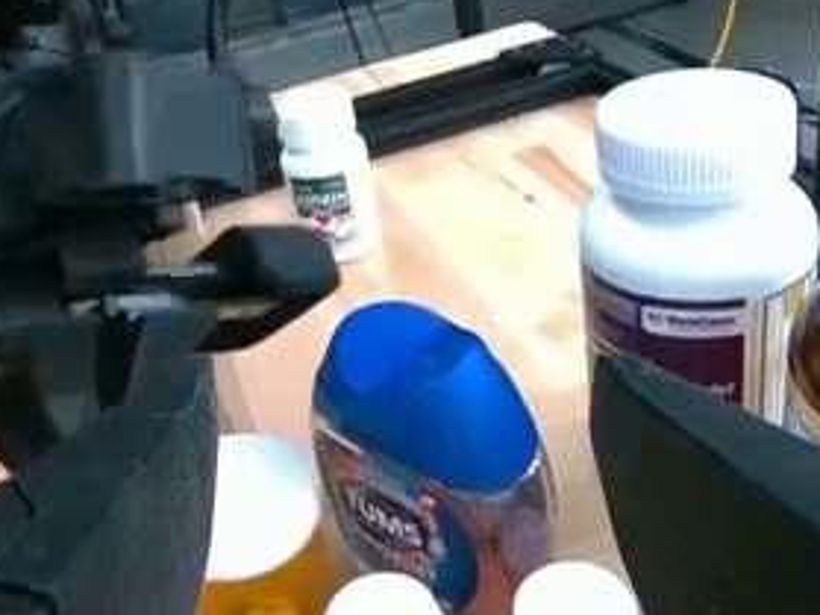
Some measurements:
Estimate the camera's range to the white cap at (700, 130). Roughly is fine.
roughly 9 inches
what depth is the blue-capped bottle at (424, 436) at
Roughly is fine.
roughly 9 inches
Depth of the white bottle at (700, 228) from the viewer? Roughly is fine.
roughly 10 inches
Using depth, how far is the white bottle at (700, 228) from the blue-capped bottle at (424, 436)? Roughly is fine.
roughly 3 inches
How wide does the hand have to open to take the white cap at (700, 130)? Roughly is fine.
roughly 2 inches
